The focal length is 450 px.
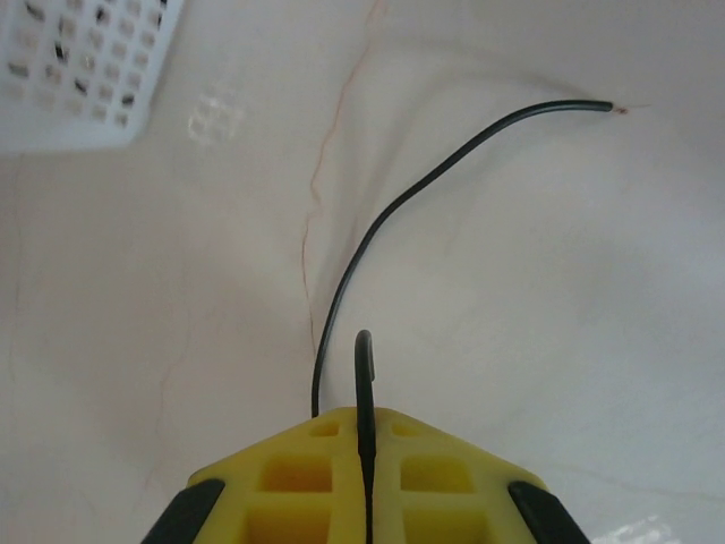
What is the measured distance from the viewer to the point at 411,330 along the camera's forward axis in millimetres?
175

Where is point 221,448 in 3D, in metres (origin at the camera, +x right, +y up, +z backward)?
(-0.070, -0.089, -0.223)

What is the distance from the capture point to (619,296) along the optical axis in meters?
0.141

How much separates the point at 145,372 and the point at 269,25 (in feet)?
0.639

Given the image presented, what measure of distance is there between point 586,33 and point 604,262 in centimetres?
7.6

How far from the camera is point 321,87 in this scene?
195mm

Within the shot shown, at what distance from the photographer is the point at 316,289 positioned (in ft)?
0.643

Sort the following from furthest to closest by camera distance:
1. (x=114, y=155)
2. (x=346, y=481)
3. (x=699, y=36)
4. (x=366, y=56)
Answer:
(x=114, y=155) → (x=366, y=56) → (x=699, y=36) → (x=346, y=481)

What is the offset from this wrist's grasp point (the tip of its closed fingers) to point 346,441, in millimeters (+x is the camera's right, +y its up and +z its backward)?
(-4, 5, 18)

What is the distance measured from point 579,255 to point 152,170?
221mm

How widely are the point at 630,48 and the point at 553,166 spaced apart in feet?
0.137

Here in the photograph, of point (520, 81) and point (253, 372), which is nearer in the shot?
point (520, 81)

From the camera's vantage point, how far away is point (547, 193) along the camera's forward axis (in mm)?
151

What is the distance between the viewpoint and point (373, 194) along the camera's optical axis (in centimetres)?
18.3

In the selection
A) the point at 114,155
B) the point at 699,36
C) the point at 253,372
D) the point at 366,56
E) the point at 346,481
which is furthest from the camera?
the point at 114,155

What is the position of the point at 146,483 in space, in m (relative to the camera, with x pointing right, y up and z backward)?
(-0.121, -0.120, -0.250)

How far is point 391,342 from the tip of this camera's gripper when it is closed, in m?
0.086

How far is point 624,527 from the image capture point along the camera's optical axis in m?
0.140

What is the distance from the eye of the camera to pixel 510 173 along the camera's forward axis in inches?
6.19

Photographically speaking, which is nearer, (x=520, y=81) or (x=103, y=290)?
(x=520, y=81)

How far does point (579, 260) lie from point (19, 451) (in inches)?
15.06

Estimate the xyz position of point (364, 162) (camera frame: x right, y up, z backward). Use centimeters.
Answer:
(0.2, 4.5, -18.5)

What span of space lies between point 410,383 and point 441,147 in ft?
0.302

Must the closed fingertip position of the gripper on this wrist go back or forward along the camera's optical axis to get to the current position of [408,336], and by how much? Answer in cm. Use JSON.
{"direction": "forward", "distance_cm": 8.2}

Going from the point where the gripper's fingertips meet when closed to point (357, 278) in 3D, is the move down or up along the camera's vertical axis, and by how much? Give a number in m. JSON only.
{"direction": "up", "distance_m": 0.031}

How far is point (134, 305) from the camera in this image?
25.5cm

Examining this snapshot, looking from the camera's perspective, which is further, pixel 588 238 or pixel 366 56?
pixel 366 56
